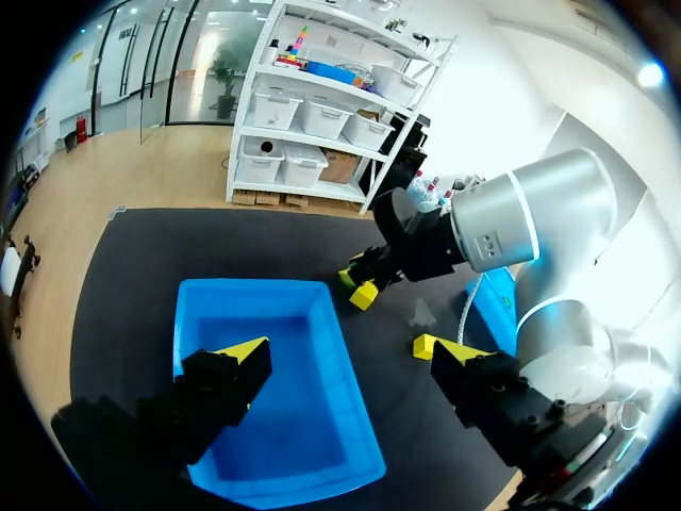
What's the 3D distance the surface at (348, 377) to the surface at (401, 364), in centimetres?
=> approximately 13.3 cm
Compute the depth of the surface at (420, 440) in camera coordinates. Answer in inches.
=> approximately 8.9 in
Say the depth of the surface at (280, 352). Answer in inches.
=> approximately 9.8 in
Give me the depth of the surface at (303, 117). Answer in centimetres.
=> approximately 123.3 cm
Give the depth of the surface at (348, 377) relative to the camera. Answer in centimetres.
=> approximately 20.5 cm
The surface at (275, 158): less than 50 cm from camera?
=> no
